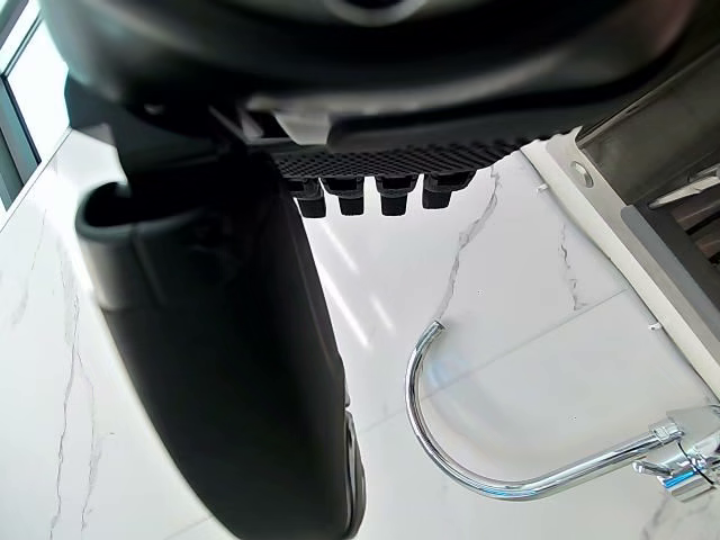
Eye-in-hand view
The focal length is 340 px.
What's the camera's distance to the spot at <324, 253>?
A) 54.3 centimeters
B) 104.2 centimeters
A
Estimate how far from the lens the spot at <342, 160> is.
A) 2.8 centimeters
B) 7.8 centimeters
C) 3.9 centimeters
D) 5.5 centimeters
B
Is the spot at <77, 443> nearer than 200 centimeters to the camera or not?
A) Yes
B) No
A
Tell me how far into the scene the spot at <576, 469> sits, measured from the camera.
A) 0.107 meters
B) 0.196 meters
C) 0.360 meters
C
